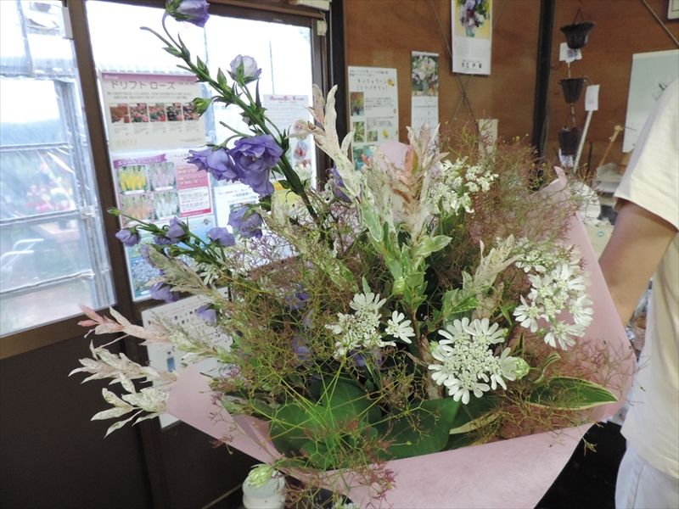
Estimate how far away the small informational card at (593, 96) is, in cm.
258.4
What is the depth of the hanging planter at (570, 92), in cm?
245.7
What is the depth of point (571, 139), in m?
2.484
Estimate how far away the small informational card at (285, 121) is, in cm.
200.4
